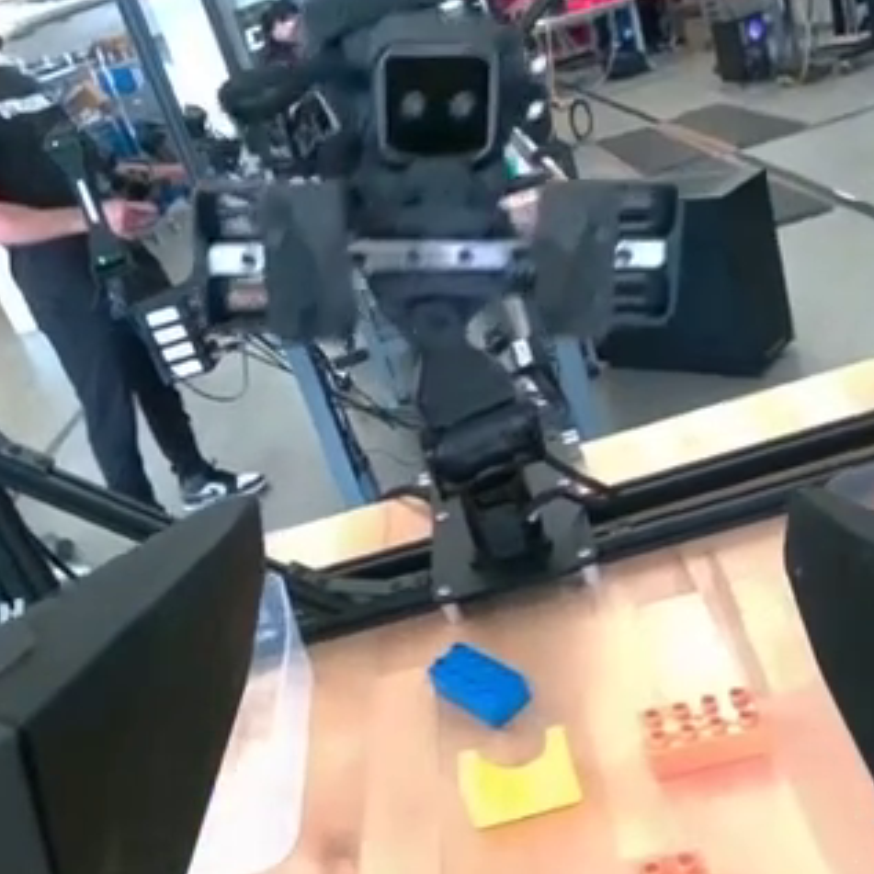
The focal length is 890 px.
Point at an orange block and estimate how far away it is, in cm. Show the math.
Pixel: (698, 734)
Opposite edges: (647, 747), (759, 719)
Size in pixels = √((759 - 647)² + (747 - 719)²) = 115 px
Physical size ≈ 6.2 cm
Distance = focal length × physical size / size in pixels = 890 × 6.2 / 115 = 48.0 cm
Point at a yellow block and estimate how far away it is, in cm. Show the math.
Pixel: (508, 792)
Opposite edges: (464, 793), (571, 763)
Size in pixels = √((571 - 464)² + (793 - 763)²) = 111 px
Physical size ≈ 6.3 cm
Distance = focal length × physical size / size in pixels = 890 × 6.3 / 111 = 50.5 cm
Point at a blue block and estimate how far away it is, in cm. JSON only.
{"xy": [478, 682], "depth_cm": 57.1}
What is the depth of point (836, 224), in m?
3.550
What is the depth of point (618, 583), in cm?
64.7
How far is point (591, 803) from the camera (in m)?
0.484
